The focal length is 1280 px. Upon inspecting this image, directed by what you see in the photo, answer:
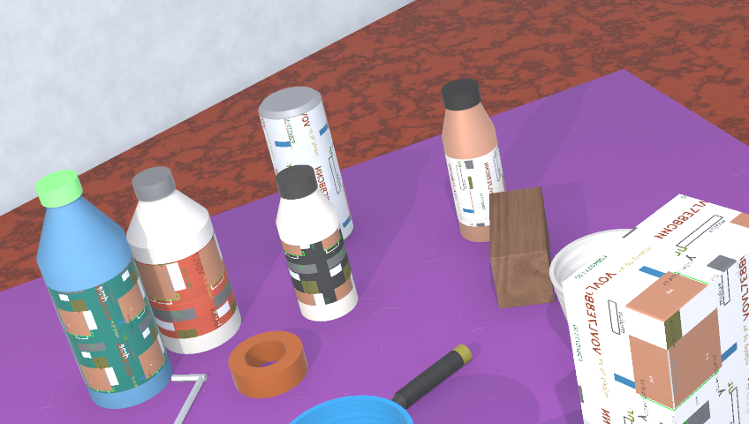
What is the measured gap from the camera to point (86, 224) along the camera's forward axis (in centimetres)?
89.6

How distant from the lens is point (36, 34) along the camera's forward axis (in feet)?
10.366

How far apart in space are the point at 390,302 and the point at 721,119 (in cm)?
206.7

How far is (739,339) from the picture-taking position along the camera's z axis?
692mm

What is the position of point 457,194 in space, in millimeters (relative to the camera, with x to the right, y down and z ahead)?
(67, -14, 1039)

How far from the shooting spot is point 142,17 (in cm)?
333.7

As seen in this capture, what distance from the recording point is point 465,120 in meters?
1.002

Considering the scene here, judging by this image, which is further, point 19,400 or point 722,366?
point 19,400

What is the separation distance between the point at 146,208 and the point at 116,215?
86.48 inches

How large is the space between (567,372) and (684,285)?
0.237 m

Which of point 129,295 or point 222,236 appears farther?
point 222,236

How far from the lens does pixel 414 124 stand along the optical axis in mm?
3197

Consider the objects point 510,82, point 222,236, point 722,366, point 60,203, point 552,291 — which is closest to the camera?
point 722,366

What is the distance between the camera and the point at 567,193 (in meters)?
1.089

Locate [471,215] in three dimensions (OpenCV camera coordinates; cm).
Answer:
(7.9, 0.3, 104.0)

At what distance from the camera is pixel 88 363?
0.937 m

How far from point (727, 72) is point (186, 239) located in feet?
7.824
